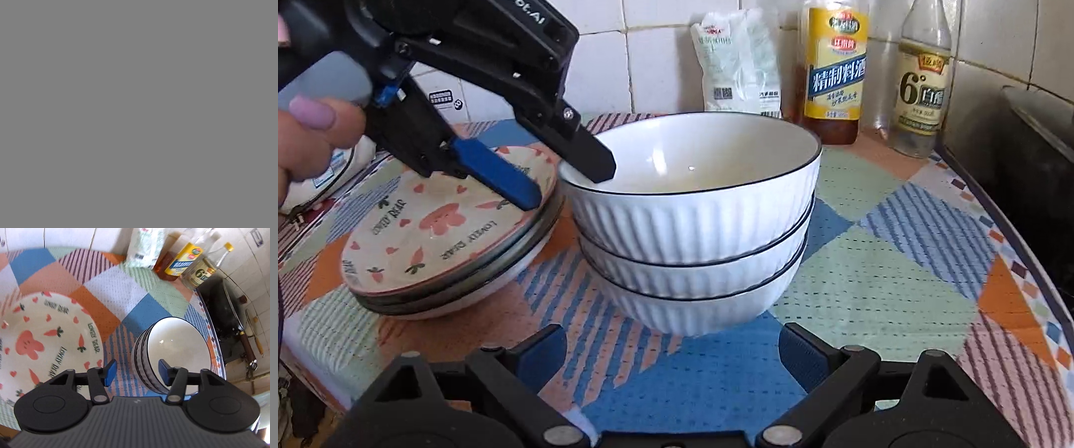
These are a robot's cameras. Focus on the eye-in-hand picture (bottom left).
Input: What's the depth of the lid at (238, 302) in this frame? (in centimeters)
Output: 40.9cm
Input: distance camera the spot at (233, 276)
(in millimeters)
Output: 463mm
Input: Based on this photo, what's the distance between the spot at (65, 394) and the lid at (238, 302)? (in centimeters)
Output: 63.0cm
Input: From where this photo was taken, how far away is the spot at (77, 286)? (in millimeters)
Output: 247mm
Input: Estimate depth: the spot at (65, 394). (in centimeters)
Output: 5.8cm
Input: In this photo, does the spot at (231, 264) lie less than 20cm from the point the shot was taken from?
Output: no
